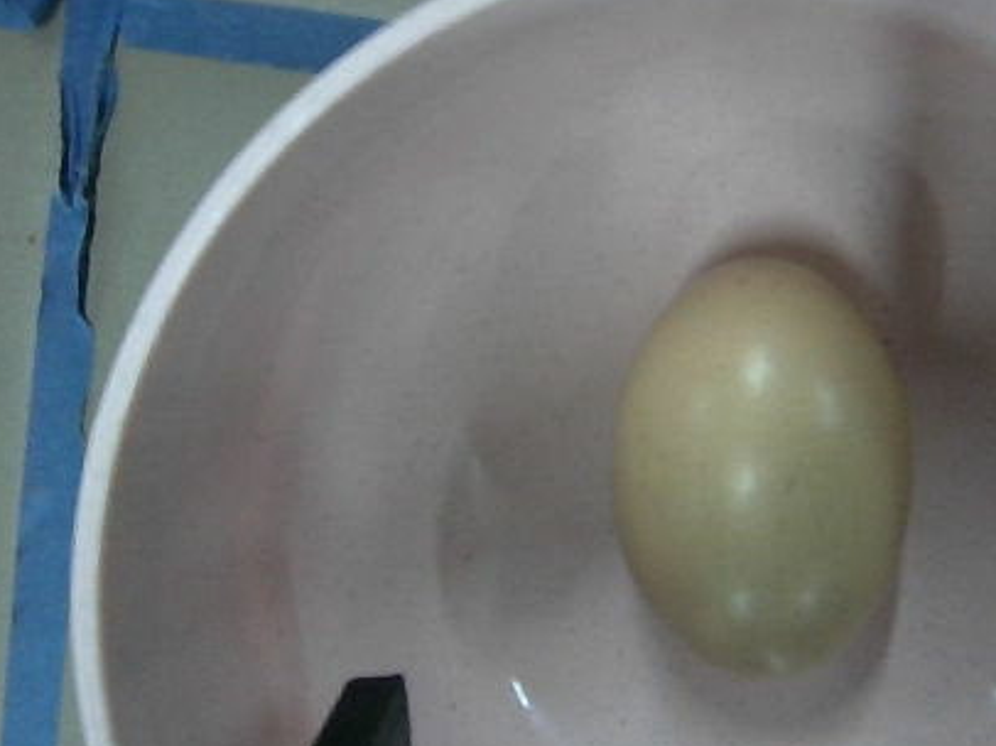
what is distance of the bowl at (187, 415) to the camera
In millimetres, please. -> roughly 128 mm
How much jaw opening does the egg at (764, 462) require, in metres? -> roughly 0.041 m
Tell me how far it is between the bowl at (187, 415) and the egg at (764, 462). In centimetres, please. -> roughly 7.2 cm
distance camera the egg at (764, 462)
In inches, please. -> roughly 6.0 in
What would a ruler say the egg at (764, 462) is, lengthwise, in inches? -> roughly 2.3 in
